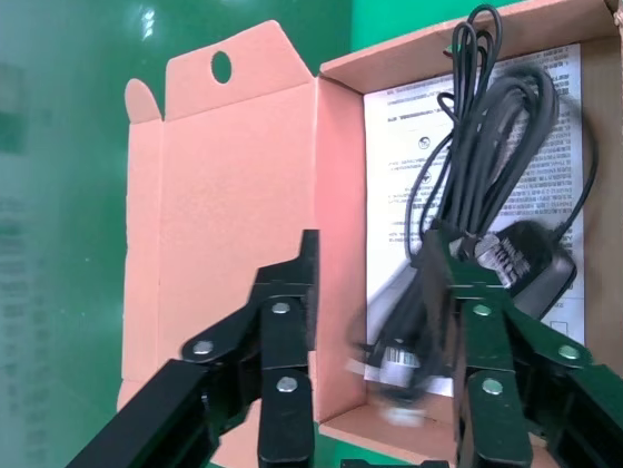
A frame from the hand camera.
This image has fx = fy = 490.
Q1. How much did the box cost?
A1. Can't tell from the photo.

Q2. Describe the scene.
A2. An open cardboard box with a pinkish lid sits on a shiny green surface. Inside, a bundled black cable and a dark object with a label lie on a sheet of printed white paper. Two black gripper fingers reach in from the bottom of the view.

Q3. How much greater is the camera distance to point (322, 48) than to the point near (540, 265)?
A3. 0.116 metres.

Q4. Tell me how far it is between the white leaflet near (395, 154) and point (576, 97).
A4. Just about 0.111 metres.

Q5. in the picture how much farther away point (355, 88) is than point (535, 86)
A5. Around 0.082 metres deeper.

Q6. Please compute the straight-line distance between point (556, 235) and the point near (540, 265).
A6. Straight line: 0.021 metres.

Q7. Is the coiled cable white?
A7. No, it's black.

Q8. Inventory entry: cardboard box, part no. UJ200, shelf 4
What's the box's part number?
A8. UJ200

